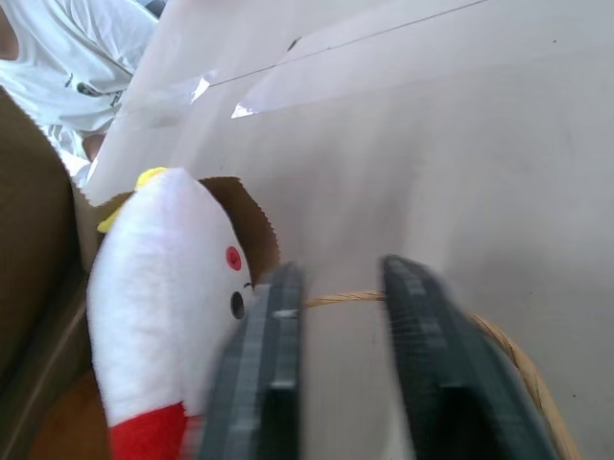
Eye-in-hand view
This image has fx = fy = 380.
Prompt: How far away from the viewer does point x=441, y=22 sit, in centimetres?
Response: 16.9 centimeters

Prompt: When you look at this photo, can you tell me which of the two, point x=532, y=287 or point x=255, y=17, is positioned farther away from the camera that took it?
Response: point x=255, y=17

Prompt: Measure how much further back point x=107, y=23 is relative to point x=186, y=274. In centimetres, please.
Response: 74.8 centimeters

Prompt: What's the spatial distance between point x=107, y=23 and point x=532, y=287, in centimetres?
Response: 102.3 centimeters

